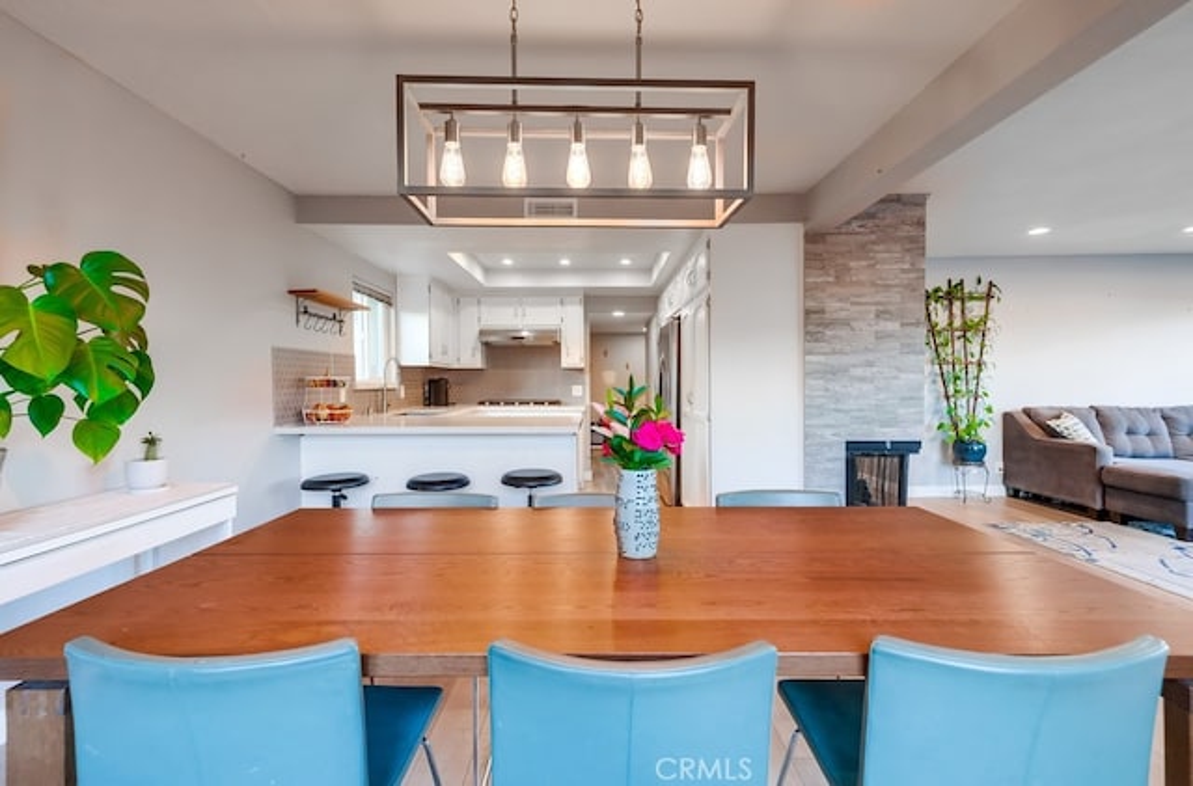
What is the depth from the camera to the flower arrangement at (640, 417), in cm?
135.8
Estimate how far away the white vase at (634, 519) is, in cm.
138.6
